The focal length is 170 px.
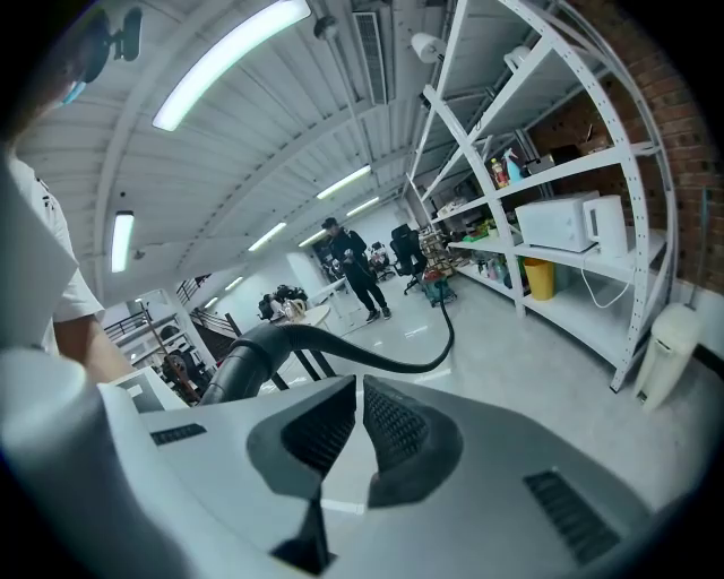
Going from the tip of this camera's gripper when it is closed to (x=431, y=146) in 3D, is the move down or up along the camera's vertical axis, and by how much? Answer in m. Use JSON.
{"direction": "up", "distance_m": 1.819}

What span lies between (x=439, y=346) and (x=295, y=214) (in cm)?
448.3

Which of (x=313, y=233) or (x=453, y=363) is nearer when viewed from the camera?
(x=453, y=363)

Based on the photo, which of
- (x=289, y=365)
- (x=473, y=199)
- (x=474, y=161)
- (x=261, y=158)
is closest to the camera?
(x=474, y=161)

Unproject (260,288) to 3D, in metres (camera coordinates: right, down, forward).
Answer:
(-3.723, -0.298, 5.538)

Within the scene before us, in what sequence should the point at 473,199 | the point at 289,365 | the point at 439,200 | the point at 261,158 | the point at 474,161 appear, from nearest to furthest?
1. the point at 474,161
2. the point at 473,199
3. the point at 261,158
4. the point at 289,365
5. the point at 439,200

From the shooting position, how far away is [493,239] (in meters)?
1.448

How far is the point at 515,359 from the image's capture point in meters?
0.918

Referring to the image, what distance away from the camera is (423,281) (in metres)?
2.161

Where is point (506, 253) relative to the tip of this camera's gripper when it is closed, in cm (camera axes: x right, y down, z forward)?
(113.3, -40.1, 101.4)

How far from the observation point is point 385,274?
18.144 ft

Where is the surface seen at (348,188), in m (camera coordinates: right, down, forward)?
(-0.460, -3.070, 4.325)

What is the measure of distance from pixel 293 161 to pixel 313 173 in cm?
74.3

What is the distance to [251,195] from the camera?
2425 millimetres

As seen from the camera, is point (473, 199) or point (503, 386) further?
point (473, 199)

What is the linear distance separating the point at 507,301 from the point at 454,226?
2495 mm

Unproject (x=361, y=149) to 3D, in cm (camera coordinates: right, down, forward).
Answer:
(-7.5, -284.6, 269.9)

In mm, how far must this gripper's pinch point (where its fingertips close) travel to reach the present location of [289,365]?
2980

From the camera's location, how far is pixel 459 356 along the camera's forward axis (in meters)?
1.248

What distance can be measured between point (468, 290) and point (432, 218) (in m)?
1.667

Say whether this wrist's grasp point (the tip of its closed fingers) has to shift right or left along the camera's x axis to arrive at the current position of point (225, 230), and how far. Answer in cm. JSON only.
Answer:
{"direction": "left", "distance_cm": 296.1}

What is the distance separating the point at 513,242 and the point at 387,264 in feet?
14.850

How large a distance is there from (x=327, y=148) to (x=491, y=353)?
11.468ft

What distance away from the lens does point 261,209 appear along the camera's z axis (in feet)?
10.242

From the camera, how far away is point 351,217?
5.682 meters

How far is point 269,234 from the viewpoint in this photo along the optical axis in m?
3.526
